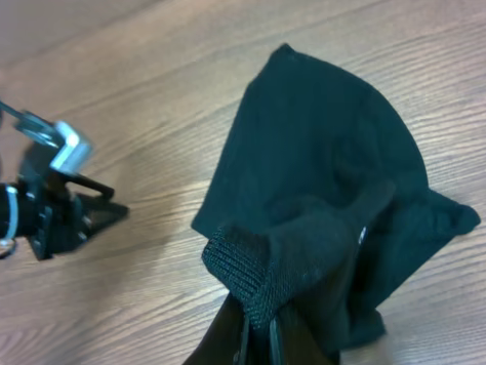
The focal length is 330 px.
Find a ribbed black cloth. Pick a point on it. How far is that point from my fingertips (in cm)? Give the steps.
Where the fingertips would meet: at (257, 301), depth ≈ 9.5 cm
Ribbed black cloth: at (321, 186), depth ≈ 48.2 cm
Forward = object depth - fingertip depth = 48.2 - 9.5 = 38.7 cm
Right of the fingertips ≈ 9.1 cm
Down from the fingertips ≈ -2.4 cm
Distance = √(forward² + right² + down²) = √(38.7² + 9.1² + (-2.4)²) = 39.8 cm
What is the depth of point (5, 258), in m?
0.589
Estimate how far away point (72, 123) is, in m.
0.622
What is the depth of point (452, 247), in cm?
42.9
